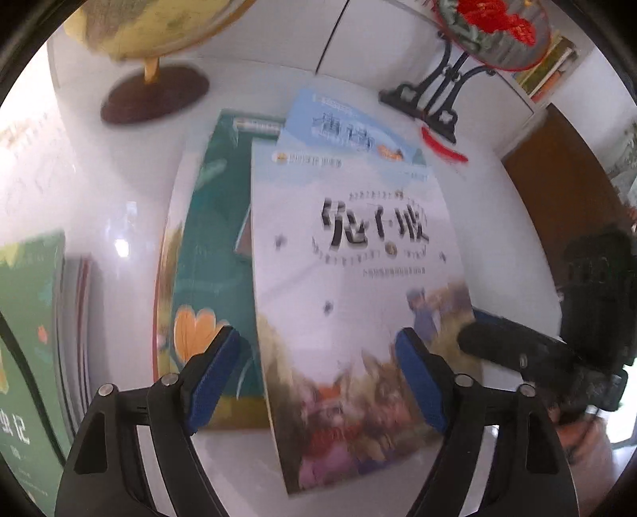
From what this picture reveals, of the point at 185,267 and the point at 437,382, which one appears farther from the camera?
the point at 185,267

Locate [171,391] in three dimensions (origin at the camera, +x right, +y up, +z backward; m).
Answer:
(-0.046, -0.040, -0.061)

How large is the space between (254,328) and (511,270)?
1.071 feet

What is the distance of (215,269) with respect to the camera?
12.3 cm

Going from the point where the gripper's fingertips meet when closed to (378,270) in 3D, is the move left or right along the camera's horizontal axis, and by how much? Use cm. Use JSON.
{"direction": "right", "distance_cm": 3.9}

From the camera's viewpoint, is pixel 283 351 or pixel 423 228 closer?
pixel 283 351

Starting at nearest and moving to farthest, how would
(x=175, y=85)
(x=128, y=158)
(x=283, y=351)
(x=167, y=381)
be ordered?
(x=167, y=381) < (x=283, y=351) < (x=128, y=158) < (x=175, y=85)

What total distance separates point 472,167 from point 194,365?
44.2 cm

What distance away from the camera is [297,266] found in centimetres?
13.2

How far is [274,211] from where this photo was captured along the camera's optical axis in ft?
0.458

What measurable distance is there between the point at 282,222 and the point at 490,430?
0.273 m

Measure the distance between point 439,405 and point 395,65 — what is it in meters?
0.420

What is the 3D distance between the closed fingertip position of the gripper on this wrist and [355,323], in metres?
0.022

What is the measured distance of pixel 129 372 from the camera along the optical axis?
3.86 inches

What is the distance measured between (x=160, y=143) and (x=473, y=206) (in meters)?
0.360

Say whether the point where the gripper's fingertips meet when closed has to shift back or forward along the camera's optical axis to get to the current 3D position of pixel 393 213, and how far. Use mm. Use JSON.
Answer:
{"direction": "forward", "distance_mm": 34}

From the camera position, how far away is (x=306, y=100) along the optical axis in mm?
201

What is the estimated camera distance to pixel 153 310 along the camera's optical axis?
0.384 ft

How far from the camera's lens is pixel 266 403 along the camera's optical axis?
0.353 feet

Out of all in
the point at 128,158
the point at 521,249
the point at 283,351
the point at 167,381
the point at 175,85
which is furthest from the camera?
the point at 521,249

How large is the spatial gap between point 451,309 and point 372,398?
0.282 ft

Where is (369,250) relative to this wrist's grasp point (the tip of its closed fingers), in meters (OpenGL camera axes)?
(0.034, 0.044, -0.018)

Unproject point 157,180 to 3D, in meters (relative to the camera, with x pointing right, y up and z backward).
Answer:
(-0.118, 0.064, -0.147)

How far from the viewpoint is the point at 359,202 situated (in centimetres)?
15.9

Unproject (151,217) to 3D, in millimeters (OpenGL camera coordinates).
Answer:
(-111, 32, -136)

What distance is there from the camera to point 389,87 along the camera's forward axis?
30.9 cm

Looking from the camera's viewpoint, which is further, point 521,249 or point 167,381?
point 521,249
